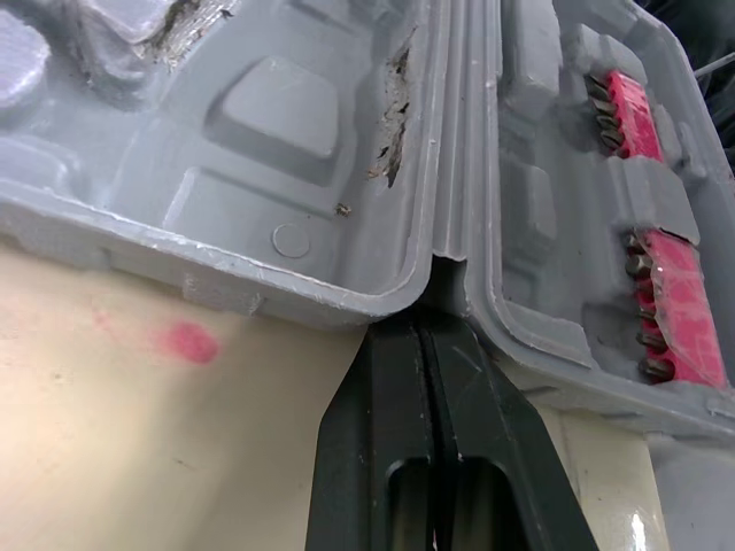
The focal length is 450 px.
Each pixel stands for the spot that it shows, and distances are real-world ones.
The estimated distance from the spot at pixel x=384, y=105 to the spot at pixel x=213, y=467 is nine centimetres.
In the comparison between the spot at pixel x=384, y=105 and the spot at pixel x=56, y=106, the closer to the camera is the spot at pixel x=56, y=106.
The camera is separated from the spot at pixel x=213, y=467 by eight centimetres.
Measured in 3D, the distance from the spot at pixel x=617, y=223 to the spot at pixel x=461, y=134 is seven centimetres.
The z-distance from the camera to the spot at pixel x=461, y=134 is ten centimetres.
From the camera, the spot at pixel x=447, y=22 is more distant than the spot at pixel x=206, y=514 by four centimetres.
The distance from the camera to the spot at pixel x=617, y=223 is fourteen centimetres.
The straight-line distance between the spot at pixel x=447, y=22 and the spot at pixel x=56, y=106 is nine centimetres.
